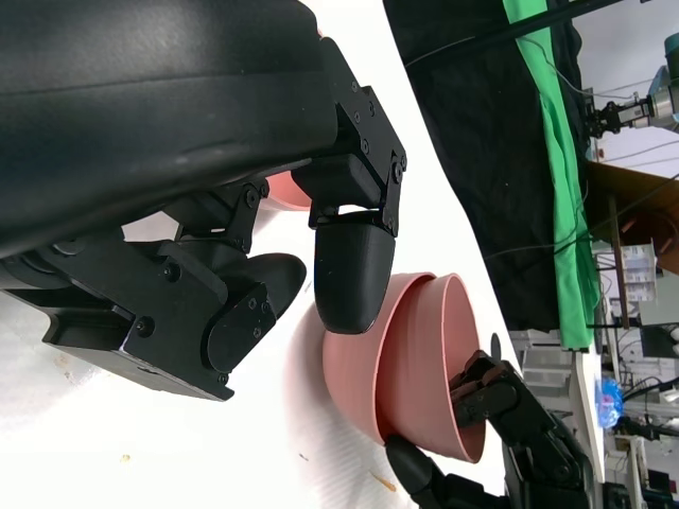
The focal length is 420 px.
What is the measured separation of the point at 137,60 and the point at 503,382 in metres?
0.228

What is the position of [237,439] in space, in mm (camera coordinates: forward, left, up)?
(225, 58, -100)

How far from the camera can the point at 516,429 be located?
228 mm

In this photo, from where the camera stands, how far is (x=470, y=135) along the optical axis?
843mm

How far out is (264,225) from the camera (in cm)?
26.6

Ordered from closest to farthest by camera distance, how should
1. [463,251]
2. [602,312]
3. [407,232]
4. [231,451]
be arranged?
[231,451], [407,232], [463,251], [602,312]

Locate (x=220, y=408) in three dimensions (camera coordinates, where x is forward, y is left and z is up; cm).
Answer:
(21.8, 6.5, -8.0)

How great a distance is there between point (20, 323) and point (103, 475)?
0.226 feet

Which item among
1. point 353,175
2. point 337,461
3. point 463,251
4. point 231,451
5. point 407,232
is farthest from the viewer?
point 463,251

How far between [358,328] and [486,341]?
55.0 centimetres

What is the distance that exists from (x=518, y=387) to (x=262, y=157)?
0.675ft

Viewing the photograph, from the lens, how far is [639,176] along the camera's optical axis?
102.5 cm

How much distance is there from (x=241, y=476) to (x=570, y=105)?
1.137 meters

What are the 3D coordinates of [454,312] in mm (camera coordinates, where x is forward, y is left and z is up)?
(324, -84, -44)

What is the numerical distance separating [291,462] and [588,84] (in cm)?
200.4

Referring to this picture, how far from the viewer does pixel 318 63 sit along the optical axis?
0.311ft

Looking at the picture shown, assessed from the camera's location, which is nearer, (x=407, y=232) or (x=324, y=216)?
(x=324, y=216)

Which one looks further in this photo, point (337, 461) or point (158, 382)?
point (337, 461)

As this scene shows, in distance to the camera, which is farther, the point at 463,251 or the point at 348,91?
the point at 463,251

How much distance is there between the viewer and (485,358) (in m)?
0.295

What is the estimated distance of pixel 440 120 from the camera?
842 mm

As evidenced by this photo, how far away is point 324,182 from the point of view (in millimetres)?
126

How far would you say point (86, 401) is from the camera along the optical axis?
6.48 inches
